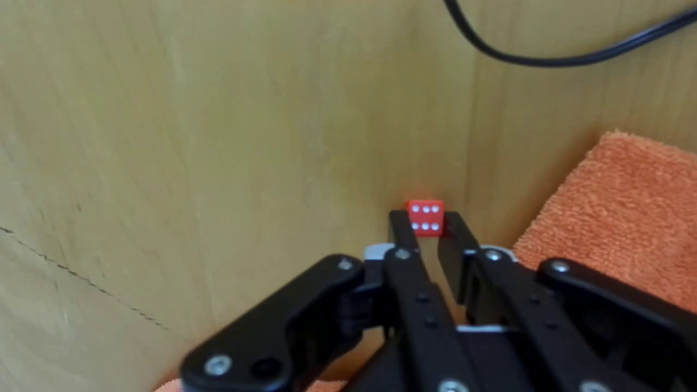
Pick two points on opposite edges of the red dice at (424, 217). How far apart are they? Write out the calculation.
Real size ≈ 1.6 cm
Edges: (424, 200), (424, 237)
Apparent size = 237 - 200 = 37 px
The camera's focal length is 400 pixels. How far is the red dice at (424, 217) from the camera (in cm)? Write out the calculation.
Distance from the camera = focal length × real size / apparent size = 400 × 1.6 / 37 = 17.3 cm
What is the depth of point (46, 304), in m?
0.21
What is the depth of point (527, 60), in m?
0.16
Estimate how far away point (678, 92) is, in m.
0.16
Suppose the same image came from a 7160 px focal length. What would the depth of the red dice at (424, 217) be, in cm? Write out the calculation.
Distance from the camera = focal length × real size / apparent size = 7160 × 1.6 / 37 = 309.6 cm
